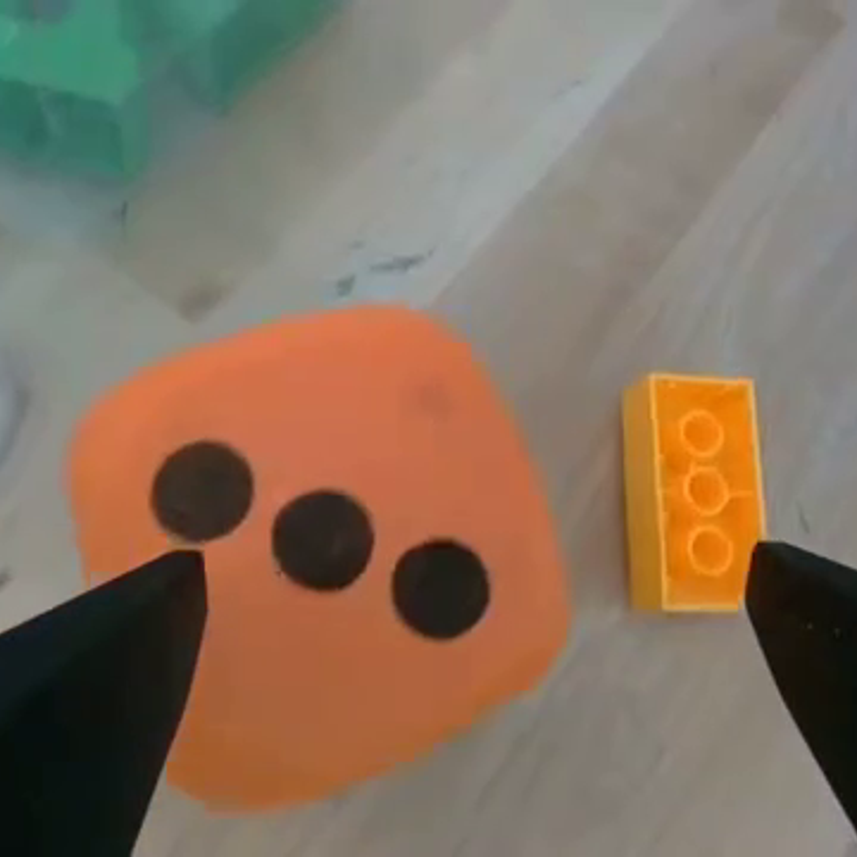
(1) Suppose you skip the brick @ (x=693, y=489) except when it is nearer the camera than the die @ (x=324, y=548). Do you skip the brick @ (x=693, y=489)?
Solution: yes
(2) If you average the pixel positions of the brick @ (x=693, y=489) and the die @ (x=324, y=548), is the result to the right or left of the brick @ (x=693, y=489)?
Solution: left
(3) If you kept only the pixel columns with index above width / 2, would the brick @ (x=693, y=489) still be visible?
Solution: yes
(4) Which direction should the die @ (x=324, y=548) be pushed, away from the camera or toward the camera, so it ends up the same distance from the lens as the brick @ (x=693, y=489)?
Solution: away from the camera
